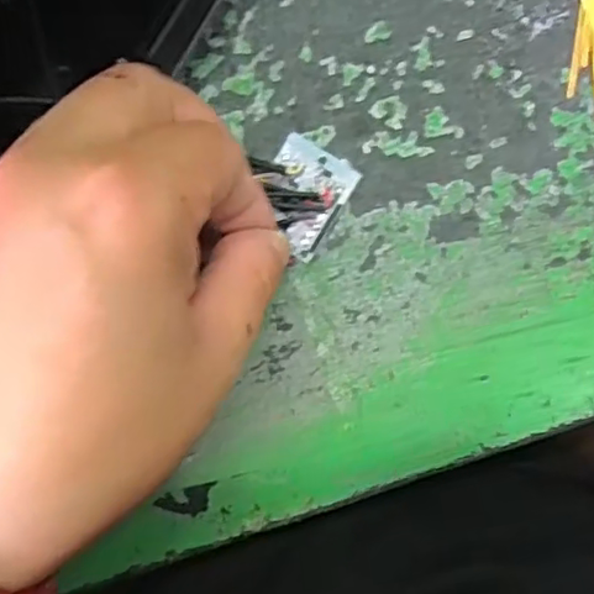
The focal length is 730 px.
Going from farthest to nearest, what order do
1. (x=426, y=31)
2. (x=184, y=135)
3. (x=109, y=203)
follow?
(x=426, y=31) > (x=184, y=135) > (x=109, y=203)

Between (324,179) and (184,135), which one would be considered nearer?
(184,135)

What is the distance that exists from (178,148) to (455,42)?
0.104 meters

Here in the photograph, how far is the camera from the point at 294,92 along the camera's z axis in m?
0.222

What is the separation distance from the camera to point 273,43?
22.0 centimetres

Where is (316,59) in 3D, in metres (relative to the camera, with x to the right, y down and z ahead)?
(0.006, -0.071, 0.221)

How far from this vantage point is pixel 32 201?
150 millimetres

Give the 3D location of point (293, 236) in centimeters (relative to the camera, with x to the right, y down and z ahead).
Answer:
(-0.1, -1.8, 22.3)

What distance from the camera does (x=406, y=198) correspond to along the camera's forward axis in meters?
0.226

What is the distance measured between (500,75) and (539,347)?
8.5cm

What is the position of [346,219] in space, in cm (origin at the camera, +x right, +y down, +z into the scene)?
(1.5, -2.4, 22.6)

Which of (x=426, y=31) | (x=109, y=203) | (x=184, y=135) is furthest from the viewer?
(x=426, y=31)

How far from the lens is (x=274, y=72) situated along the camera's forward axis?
221 mm

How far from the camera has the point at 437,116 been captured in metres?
0.224

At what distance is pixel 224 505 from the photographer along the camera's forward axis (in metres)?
0.232

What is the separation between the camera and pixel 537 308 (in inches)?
9.00

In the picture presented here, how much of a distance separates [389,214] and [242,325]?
0.228 ft

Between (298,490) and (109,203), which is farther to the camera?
(298,490)

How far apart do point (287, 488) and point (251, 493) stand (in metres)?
0.012

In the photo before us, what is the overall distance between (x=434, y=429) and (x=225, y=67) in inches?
5.09

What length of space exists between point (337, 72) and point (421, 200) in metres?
0.046

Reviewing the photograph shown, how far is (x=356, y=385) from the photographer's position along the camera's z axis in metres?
0.230

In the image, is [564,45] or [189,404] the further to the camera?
[564,45]
